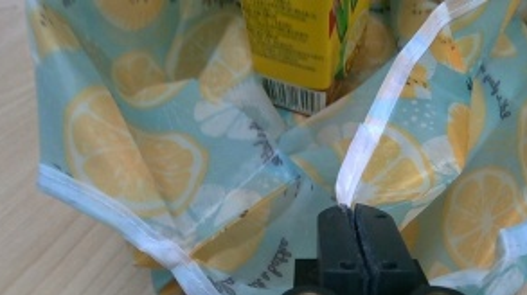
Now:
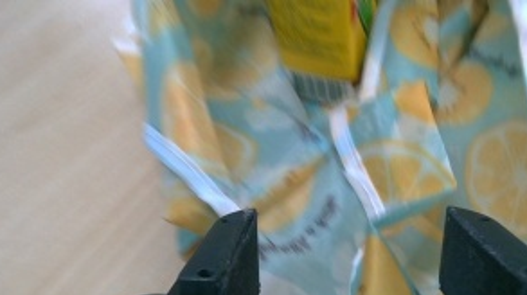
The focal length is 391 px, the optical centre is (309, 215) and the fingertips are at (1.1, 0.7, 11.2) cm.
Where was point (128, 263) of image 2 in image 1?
[84, 282]
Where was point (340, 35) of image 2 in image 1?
[317, 45]
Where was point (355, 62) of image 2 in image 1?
[330, 74]
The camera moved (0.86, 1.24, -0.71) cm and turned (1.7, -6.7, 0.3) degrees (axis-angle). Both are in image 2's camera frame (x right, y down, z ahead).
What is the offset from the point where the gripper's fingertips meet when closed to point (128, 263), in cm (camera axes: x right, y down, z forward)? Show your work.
Match in image 1: (84, 282)
Lens distortion: small
With the camera's turn undone = (84, 282) rotated by (-1.7, 6.7, -0.3) degrees = (141, 291)
Disparity in y = 291 - 263 = 28 px
Pixels from centre = 291 - 215 = 76 px
Depth = (focal length * move down - pixels from centre * move ahead) / disparity = (391 * 1.24 - 76 * (-0.71)) / 28 = (484.84 - (-53.96)) / 28 = 538.8 / 28 = 19.2 cm
Right of the camera = (x - centre x) * depth / focal length = (128 - 309) * 19.2 / 391 = -8.9 cm
Down from the camera = (y - centre y) * depth / focal length = (263 - 215) * 19.2 / 391 = 2.4 cm
Offset = (right, down, depth) - fingertips = (-8.9, 2.4, 19.2) - (1.1, 0.7, 11.2) = (-10.0, 1.7, 8.0) cm
Would closing now pinch that exact spot? no
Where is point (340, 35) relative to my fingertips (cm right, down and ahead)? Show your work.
Match in image 1: (317, 45)
Lens distortion: small
With the camera's turn undone = (317, 45) rotated by (-1.7, 6.7, -0.3) degrees = (362, 57)
Disparity in x = 362 - 340 = 22 px
Pixels from centre = 362 - 309 = 53 px
Depth = (focal length * move right - pixels from centre * move ahead) / disparity = (391 * 0.86 - 53 * (-0.71)) / 22 = (336.26 - (-37.63)) / 22 = 373.89 / 22 = 17.0 cm
Right of the camera = (x - centre x) * depth / focal length = (340 - 309) * 17.0 / 391 = 1.3 cm
Down from the camera = (y - centre y) * depth / focal length = (35 - 215) * 17.0 / 391 = -7.8 cm
Offset = (right, down, depth) - fingertips = (1.3, -7.8, 17.0) - (1.1, 0.7, 11.2) = (0.2, -8.5, 5.8) cm
Would closing now pinch that exact spot? no
